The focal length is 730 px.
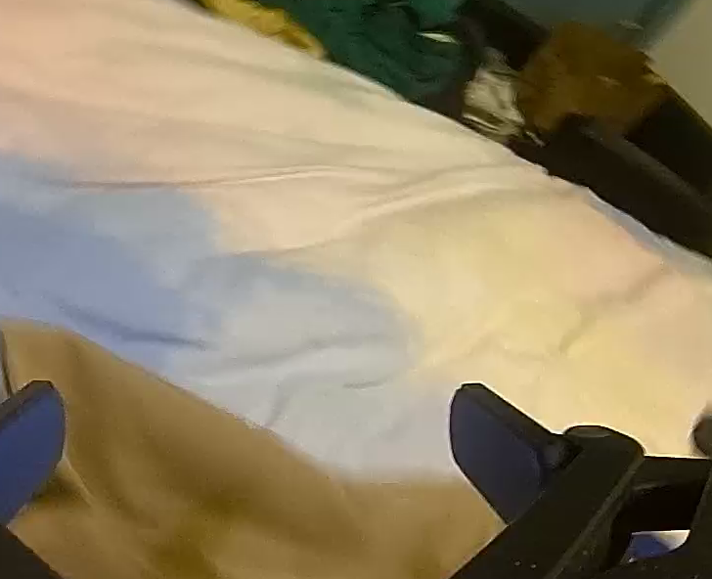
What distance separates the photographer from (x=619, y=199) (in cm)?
130.2

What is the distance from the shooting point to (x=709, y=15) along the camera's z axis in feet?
5.90

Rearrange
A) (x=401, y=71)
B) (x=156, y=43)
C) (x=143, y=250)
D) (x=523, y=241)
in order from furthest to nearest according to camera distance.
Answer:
(x=401, y=71) → (x=523, y=241) → (x=156, y=43) → (x=143, y=250)

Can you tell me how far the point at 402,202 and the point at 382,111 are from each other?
5.11 inches

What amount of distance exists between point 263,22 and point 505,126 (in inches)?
21.86

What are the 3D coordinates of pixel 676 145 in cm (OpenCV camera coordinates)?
(80.5, -33.5, 166.4)

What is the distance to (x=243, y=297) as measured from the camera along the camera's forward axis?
36.2 centimetres

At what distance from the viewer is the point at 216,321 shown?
0.34 meters

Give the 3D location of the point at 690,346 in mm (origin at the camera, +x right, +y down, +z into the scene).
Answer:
(351, 66, 705)

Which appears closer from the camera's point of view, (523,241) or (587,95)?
(523,241)

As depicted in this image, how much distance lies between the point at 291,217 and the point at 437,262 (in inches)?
4.57

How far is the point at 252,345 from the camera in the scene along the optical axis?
0.35 meters

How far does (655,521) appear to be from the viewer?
8.9 cm

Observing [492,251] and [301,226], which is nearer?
[301,226]

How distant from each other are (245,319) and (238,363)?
2.8 cm

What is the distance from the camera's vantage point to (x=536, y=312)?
557 millimetres

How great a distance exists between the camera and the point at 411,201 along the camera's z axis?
533 mm

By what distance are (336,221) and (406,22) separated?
0.89 metres

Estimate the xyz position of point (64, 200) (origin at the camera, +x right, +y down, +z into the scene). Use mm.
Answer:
(-141, -41, 331)

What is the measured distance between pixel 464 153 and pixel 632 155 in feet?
2.38

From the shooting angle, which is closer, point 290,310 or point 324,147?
point 290,310

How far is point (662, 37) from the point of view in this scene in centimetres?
193.1

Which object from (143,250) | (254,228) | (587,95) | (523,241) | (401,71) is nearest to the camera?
(143,250)
